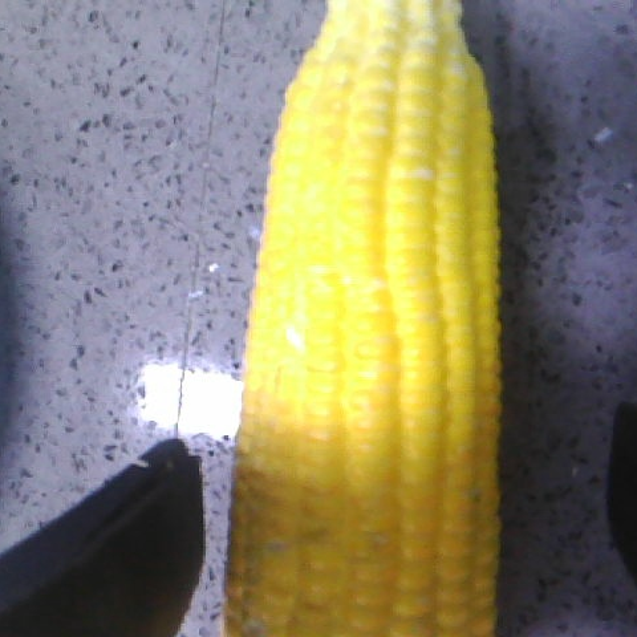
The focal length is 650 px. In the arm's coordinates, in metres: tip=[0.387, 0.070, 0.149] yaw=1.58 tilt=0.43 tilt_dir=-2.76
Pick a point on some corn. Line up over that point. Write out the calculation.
Corn: at (364, 534)
Going straight down, the gripper lands at: (413, 482)
Gap right in the picture: about -0.005 m
Gap up in the picture: about -0.005 m
Picture right, in the arm's axes = (cos(yaw), sin(yaw)) = (cos(1.58), sin(1.58)) = (-0.009, 1.000)
Picture up, in the arm's axes = (-sin(yaw), cos(yaw)) = (-1.000, -0.009)
Move = gap right * picture right + gap up * picture up = -0.005 * (-0.009, 1.000) + (-0.005) * (-1.000, -0.009) = (0.005, -0.005) m
New position = tip + move = (0.387, 0.070) + (0.005, -0.005) = (0.392, 0.065) m
Length of the move = sqrt(0.005^2 + (-0.005)^2) = 0.007 m
Lined up before the move (within 0.02 m)? 0.007 < 0.02, so yes
